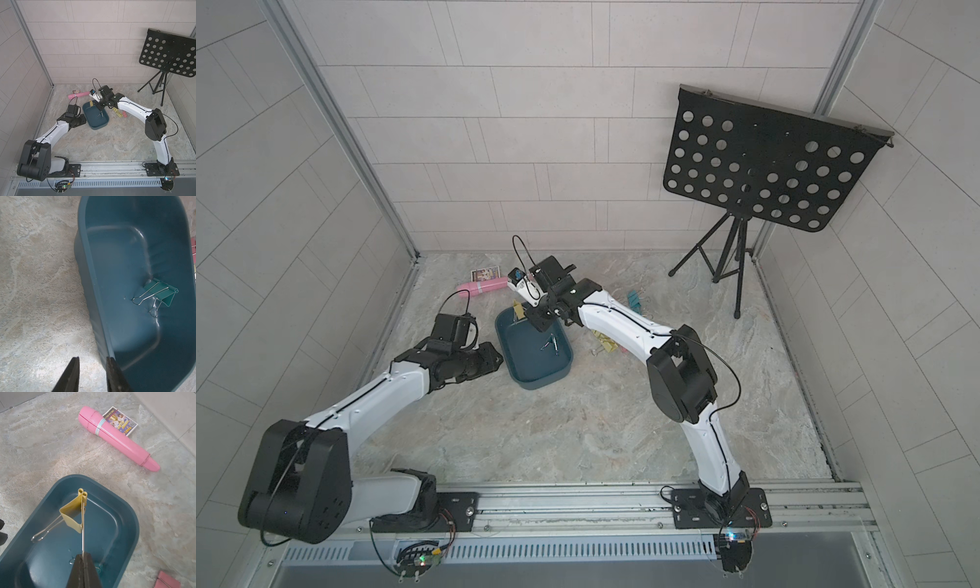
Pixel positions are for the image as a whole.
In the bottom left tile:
The picture puts the point at (64, 561) at a depth of 204 mm.
Checking the point at (79, 461) against the point at (33, 541), the farther from the camera turns out to be the point at (79, 461).
From the viewpoint of this photo, the point at (107, 496) is 207 mm away.
The point at (90, 514) is at a depth of 240 mm.
As far as I can tell, the point at (137, 407) is 370 mm from the camera.
The range from the camera to the point at (98, 493) is 216 mm.
